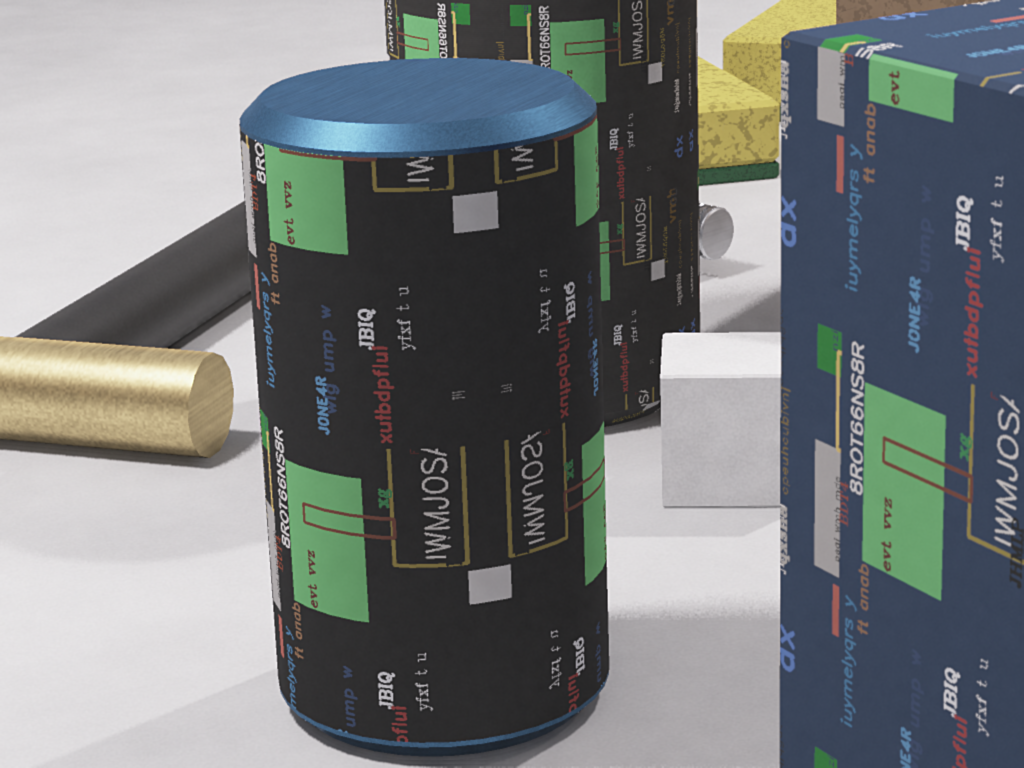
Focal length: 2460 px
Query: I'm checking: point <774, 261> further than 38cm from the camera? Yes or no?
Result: Yes.
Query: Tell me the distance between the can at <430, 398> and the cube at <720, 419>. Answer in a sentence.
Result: It's about 14.9cm.
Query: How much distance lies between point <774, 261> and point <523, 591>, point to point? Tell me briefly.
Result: Best guess: 34.1cm.
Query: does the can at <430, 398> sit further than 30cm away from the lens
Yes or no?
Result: Yes.
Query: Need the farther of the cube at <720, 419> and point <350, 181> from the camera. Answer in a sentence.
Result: That would be the cube at <720, 419>.
